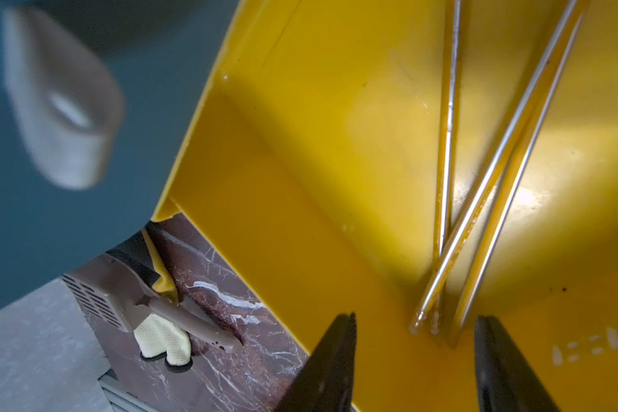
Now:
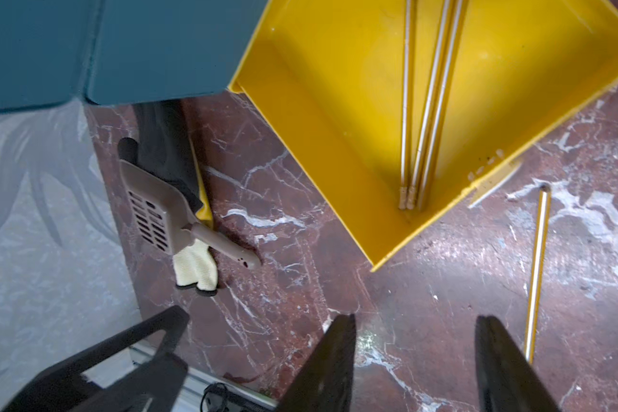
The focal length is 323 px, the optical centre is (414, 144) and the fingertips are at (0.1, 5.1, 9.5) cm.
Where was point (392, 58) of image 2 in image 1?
[417, 138]
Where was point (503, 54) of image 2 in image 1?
[610, 157]
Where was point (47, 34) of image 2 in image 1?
out of view
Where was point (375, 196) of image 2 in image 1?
[389, 309]
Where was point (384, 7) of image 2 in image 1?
[404, 63]
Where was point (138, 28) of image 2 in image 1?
out of view
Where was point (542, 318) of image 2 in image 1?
out of view
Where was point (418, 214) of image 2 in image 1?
[449, 351]
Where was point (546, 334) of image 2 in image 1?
out of view
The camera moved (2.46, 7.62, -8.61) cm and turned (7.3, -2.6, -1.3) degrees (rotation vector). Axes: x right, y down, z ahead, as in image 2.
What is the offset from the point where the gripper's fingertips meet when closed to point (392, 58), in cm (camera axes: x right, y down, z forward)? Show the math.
Same point in image 1: (417, 138)
Lens distortion: small
Without the rotation = (417, 138) rotated by (-7.3, 2.6, 1.3) degrees = (431, 180)
Shift in y = 180 - 58 = 122 px
Pixels from centre = 180 - 144 = 36 px
Depth = (focal length × move down - pixels from centre × move ahead) / shift = (323 × 7.62 - 36 × (-8.61)) / 122 = (2461.26 - (-309.96)) / 122 = 2771.22 / 122 = 22.7 cm
Right of the camera ≈ -1.5 cm
Down from the camera ≈ -5.7 cm
From the fingertips = (right, down, depth) - fingertips = (-1.5, -5.7, 22.7) - (0.1, 5.1, 9.5) = (-1.6, -10.8, 13.2) cm
Would the fingertips close on that exact spot? no
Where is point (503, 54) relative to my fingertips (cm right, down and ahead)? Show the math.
Same point in image 1: (610, 157)
Lens distortion: small
Without the rotation = (610, 157) rotated by (-7.3, 2.6, 1.3) degrees = (633, 205)
Shift in y = 205 - 54 = 151 px
Pixels from centre = 205 - 144 = 61 px
Depth = (focal length × move down - pixels from centre × move ahead) / shift = (323 × 7.62 - 61 × (-8.61)) / 151 = (2461.26 - (-525.21)) / 151 = 2986.47 / 151 = 19.8 cm
Right of the camera ≈ 5.5 cm
Down from the camera ≈ -5.1 cm
From the fingertips = (right, down, depth) - fingertips = (5.5, -5.1, 19.8) - (0.1, 5.1, 9.5) = (5.4, -10.2, 10.3) cm
Would the fingertips close on that exact spot? no
